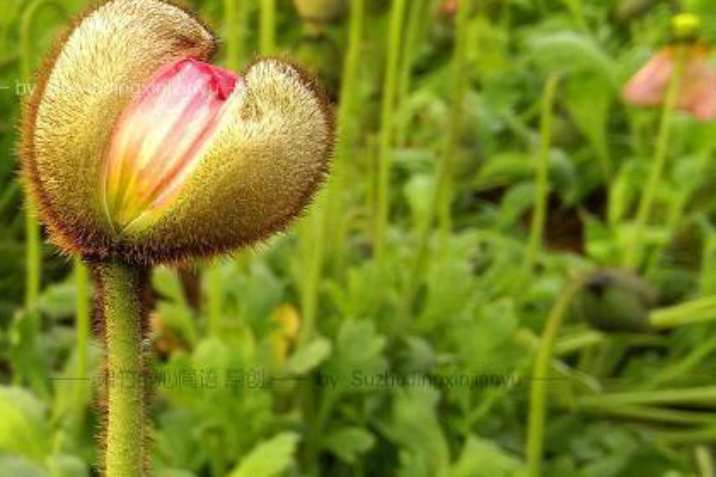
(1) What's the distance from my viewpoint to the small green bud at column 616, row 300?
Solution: About 43.0 cm.
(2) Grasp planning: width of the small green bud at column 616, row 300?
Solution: About 1.4 cm.
